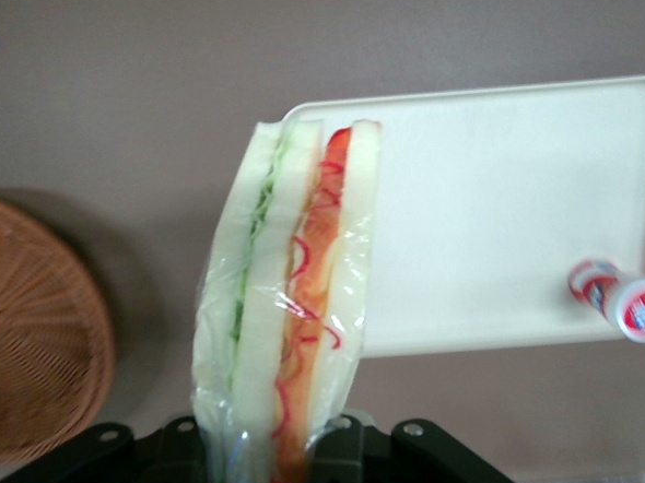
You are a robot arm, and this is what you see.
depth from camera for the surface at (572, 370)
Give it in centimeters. 47.2 centimeters
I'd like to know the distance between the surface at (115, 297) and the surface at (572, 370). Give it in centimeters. 51.7 centimeters
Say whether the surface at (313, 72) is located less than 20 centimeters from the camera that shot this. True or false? False
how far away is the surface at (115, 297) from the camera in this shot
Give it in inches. 18.2 inches
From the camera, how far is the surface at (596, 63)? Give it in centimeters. 39.7 centimeters
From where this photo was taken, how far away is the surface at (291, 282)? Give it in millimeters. 132 millimeters
